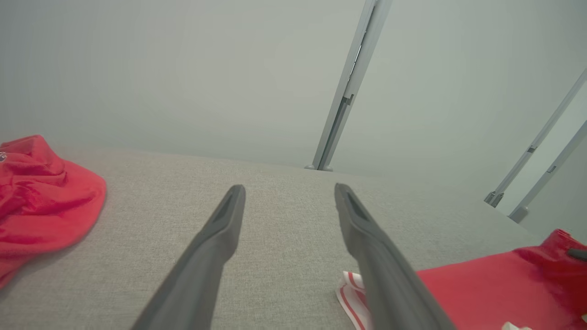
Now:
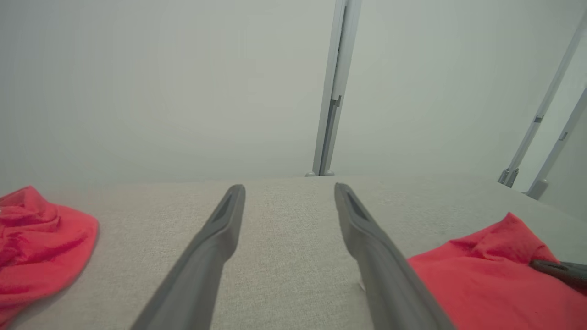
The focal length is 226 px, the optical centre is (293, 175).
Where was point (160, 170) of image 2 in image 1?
[161, 139]
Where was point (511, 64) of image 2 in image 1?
[517, 92]
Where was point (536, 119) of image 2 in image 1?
[530, 149]
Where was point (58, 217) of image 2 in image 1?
[64, 172]
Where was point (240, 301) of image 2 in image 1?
[249, 279]
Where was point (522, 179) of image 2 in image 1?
[505, 203]
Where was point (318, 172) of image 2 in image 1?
[317, 166]
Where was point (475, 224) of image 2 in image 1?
[465, 239]
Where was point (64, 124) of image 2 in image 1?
[69, 75]
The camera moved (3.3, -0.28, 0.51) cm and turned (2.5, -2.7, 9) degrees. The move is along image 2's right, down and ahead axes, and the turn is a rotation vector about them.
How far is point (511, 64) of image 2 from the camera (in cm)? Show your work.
Match in image 1: (517, 92)
Lens distortion: too large to triangulate
Depth ≈ 78.5 cm
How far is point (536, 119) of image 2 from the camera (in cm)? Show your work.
Match in image 1: (530, 149)
Lens distortion: too large to triangulate
Depth ≈ 93.3 cm
